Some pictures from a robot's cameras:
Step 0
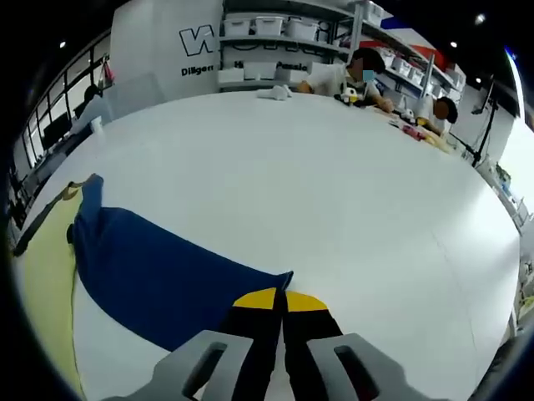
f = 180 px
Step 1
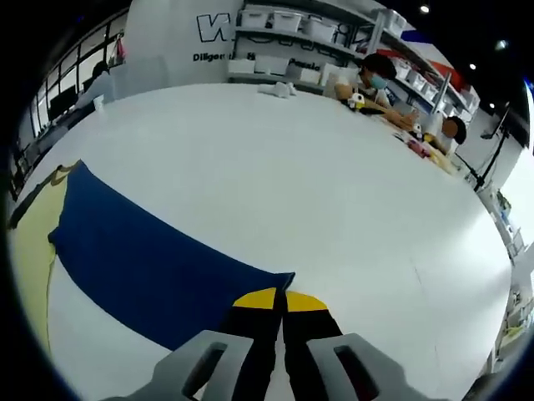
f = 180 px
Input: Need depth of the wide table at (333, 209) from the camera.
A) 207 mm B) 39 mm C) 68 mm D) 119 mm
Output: A) 207 mm
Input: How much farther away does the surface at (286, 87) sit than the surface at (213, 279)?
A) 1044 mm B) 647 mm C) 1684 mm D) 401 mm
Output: D) 401 mm
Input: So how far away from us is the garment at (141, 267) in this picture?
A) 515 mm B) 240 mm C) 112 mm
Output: C) 112 mm
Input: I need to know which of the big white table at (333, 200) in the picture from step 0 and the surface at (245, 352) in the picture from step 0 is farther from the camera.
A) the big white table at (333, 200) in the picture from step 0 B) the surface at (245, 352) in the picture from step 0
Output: A) the big white table at (333, 200) in the picture from step 0
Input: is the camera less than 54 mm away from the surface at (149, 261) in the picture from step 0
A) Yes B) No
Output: B) No
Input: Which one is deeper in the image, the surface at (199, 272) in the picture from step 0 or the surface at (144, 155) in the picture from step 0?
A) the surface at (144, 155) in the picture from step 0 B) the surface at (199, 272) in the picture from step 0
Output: A) the surface at (144, 155) in the picture from step 0
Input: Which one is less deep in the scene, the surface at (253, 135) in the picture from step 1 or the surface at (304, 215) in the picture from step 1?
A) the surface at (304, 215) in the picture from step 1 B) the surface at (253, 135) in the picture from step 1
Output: A) the surface at (304, 215) in the picture from step 1
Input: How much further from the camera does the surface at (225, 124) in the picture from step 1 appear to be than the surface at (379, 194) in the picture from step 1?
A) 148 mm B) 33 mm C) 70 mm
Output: C) 70 mm
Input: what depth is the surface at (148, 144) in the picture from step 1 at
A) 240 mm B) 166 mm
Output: A) 240 mm
